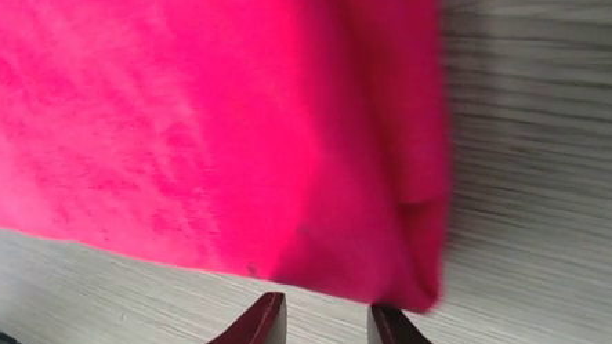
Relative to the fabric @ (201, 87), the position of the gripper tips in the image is lower.
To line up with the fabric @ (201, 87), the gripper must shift left.
